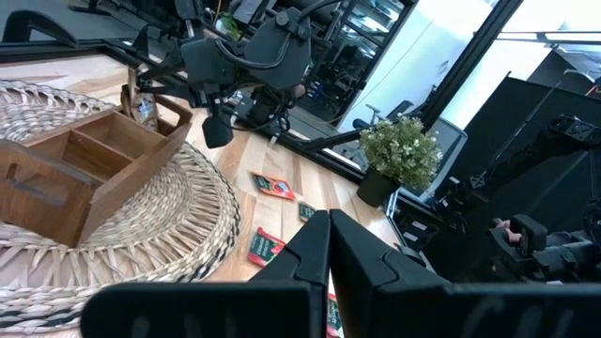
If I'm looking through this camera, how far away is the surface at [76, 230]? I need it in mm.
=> Seen from the camera, the surface at [76, 230] lies at a depth of 247 mm.
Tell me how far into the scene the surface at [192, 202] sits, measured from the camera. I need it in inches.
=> The estimated depth of the surface at [192, 202] from the camera is 15.0 in.
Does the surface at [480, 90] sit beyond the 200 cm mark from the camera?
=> Yes.
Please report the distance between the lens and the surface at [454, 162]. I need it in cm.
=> Measured from the camera, the surface at [454, 162] is 278.5 cm away.
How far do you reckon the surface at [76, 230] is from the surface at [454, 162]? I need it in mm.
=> The real-world distance between the surface at [76, 230] and the surface at [454, 162] is approximately 2996 mm.
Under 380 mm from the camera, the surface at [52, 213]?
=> Yes.
